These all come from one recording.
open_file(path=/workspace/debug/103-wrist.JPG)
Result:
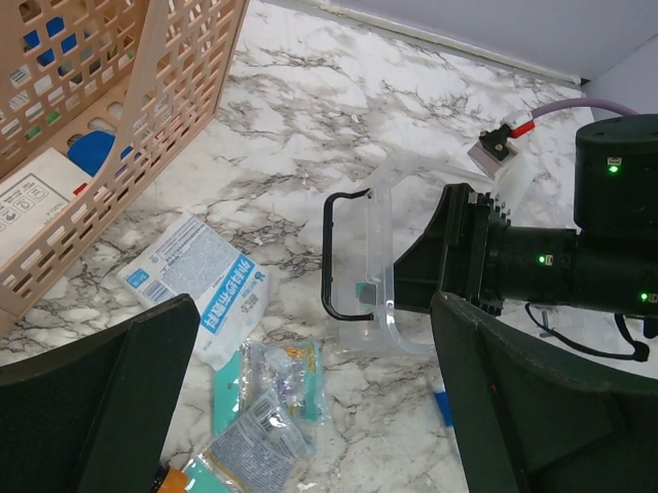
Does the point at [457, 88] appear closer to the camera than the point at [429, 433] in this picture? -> nope
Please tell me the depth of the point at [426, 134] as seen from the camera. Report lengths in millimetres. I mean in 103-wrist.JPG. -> The point at [426, 134] sits about 532 millimetres away.
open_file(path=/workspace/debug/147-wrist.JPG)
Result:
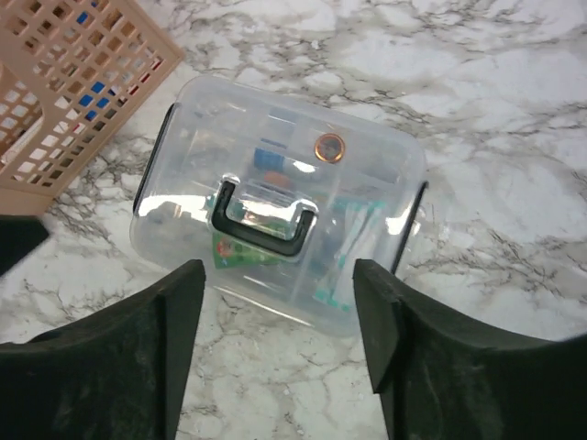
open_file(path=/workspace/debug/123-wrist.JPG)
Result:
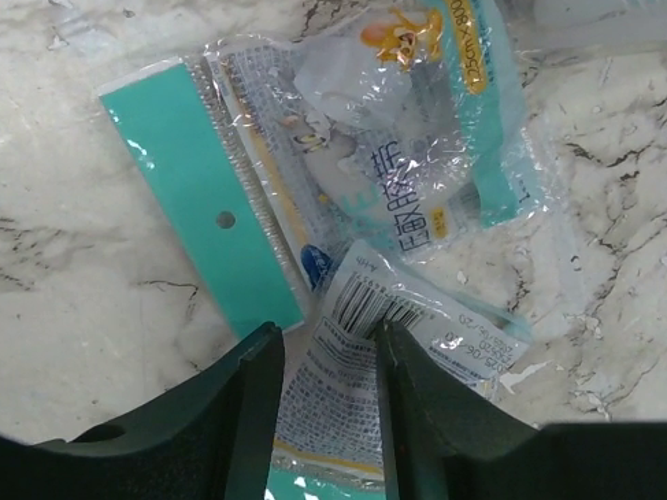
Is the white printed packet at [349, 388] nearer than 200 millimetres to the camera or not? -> yep
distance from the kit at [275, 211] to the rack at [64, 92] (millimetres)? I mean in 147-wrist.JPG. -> They're about 269 millimetres apart.
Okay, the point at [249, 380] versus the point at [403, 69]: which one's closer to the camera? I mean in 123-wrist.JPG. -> The point at [249, 380], by the look of it.
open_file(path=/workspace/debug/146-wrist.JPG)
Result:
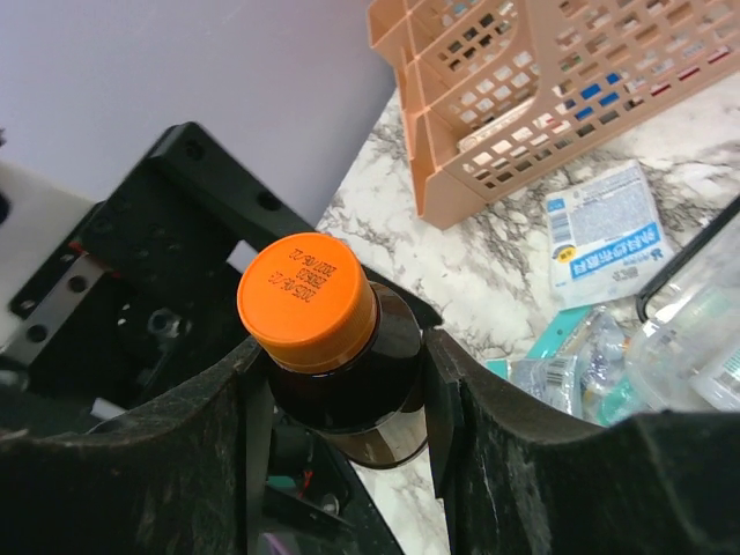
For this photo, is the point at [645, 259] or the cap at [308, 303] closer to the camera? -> The cap at [308, 303].
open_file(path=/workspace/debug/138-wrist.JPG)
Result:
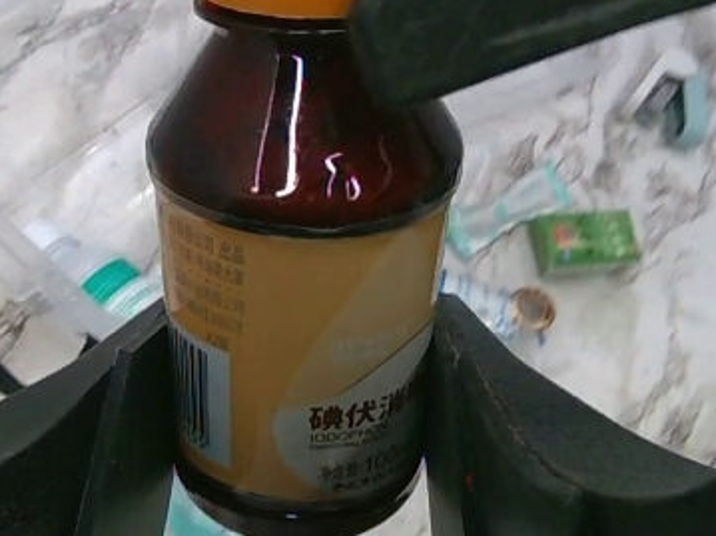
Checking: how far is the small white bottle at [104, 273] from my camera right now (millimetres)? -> I'd estimate 352 millimetres.
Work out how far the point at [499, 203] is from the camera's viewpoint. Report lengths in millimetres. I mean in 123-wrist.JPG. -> I'd say 149 millimetres.
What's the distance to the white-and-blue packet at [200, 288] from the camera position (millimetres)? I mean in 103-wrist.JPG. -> It's about 339 millimetres away.
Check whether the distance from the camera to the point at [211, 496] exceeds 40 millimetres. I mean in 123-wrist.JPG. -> yep
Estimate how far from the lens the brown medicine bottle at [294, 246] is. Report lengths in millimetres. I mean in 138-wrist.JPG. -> Approximately 97 millimetres.
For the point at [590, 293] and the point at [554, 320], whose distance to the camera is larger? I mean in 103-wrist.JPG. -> The point at [554, 320] is the more distant one.
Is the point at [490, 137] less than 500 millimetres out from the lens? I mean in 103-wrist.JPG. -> yep
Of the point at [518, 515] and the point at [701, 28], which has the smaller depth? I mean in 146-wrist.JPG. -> The point at [518, 515] is closer to the camera.
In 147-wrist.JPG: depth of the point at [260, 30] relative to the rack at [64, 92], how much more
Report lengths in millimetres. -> Something like 74 millimetres.
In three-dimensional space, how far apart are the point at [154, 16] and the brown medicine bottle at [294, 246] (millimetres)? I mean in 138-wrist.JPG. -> 439 millimetres or so.
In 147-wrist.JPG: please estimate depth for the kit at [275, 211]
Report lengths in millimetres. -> 286 millimetres from the camera.
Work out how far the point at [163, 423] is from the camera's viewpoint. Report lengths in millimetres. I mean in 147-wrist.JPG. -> Around 101 millimetres.
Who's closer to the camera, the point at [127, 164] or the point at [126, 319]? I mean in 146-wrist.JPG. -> the point at [126, 319]
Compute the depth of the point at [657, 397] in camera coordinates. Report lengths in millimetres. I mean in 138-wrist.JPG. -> Its depth is about 431 millimetres.
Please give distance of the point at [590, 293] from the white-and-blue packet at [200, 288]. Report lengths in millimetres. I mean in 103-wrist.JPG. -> Just about 290 millimetres.
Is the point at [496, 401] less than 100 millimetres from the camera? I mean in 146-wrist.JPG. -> yep
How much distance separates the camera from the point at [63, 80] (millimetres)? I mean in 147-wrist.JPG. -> It's 360 millimetres away.
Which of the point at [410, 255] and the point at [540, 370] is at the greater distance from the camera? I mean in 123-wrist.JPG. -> That would be the point at [540, 370].
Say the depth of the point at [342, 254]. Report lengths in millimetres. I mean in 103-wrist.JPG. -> It's 426 millimetres away.
